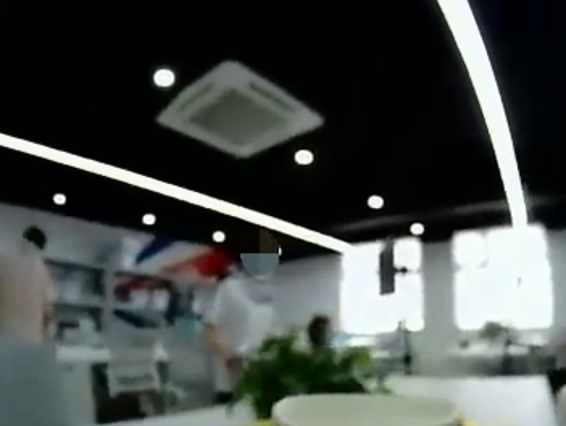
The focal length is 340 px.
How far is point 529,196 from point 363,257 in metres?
3.176

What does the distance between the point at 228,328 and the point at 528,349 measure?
104.42 inches

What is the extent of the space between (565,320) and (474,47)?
4.394 m

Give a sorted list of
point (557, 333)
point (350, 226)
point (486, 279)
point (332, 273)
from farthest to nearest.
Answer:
point (332, 273)
point (350, 226)
point (486, 279)
point (557, 333)

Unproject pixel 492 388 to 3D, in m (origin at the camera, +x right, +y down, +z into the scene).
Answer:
(0.939, 0.782, 1.200)

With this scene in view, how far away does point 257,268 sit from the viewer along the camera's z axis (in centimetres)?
175.7

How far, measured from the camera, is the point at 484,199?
13.922 feet

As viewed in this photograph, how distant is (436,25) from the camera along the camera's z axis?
1.831 m

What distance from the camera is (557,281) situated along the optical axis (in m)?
3.842

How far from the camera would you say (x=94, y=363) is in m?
2.260

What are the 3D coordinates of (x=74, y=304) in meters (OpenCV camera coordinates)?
(-3.081, 1.098, 4.188)

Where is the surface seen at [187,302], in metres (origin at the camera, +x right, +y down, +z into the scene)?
(-1.545, 1.336, 5.181)

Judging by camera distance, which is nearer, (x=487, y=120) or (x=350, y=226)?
(x=487, y=120)

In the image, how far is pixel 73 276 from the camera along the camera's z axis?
14.158 ft

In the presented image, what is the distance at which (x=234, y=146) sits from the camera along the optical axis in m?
2.826

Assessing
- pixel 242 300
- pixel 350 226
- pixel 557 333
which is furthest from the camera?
pixel 350 226

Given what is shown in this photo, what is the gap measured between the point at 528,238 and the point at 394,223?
7.230 feet

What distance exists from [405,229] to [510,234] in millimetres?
1826

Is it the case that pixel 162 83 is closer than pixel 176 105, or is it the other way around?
pixel 162 83

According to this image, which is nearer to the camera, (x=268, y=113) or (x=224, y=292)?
(x=224, y=292)

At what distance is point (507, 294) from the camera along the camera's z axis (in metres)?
4.306

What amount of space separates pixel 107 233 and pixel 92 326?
1448 mm

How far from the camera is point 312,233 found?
5886mm
